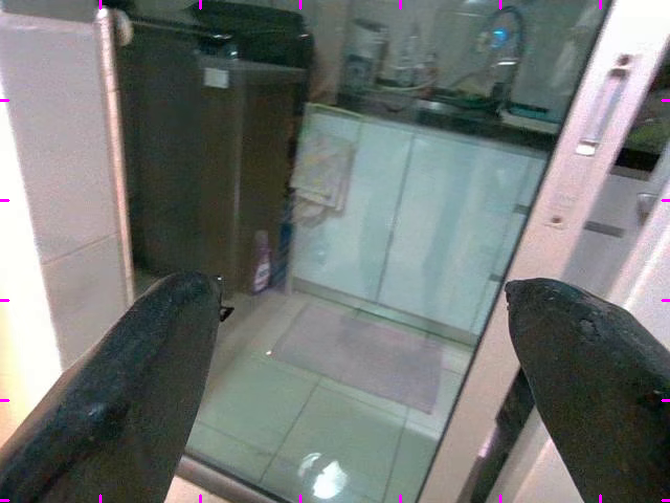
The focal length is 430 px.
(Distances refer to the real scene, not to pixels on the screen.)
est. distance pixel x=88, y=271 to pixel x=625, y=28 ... 0.733 meters.
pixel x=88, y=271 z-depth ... 0.644 meters.
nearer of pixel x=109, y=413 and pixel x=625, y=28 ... Pixel x=109, y=413.
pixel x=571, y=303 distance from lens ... 0.079 meters.
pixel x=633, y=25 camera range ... 0.380 meters.
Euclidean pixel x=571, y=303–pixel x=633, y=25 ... 0.428 meters.
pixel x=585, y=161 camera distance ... 0.433 meters.
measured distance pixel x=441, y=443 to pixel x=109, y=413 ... 0.697 meters.
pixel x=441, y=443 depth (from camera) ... 0.663 meters.
